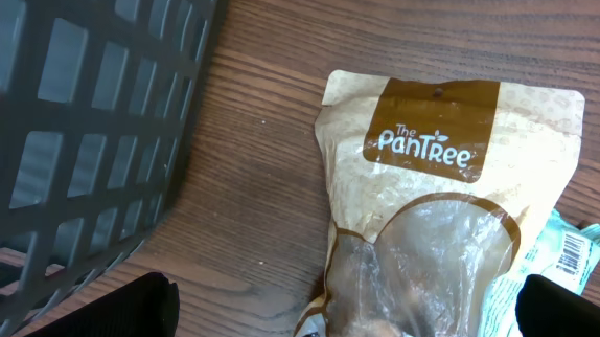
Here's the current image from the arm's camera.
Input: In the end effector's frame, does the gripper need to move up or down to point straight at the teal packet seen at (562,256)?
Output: down
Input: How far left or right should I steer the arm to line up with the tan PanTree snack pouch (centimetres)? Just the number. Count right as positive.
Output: +6.7
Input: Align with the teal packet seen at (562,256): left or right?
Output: right
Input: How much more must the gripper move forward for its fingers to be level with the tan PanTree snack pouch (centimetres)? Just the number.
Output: 10.9
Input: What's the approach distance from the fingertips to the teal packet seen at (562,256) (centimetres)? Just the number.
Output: 9.9
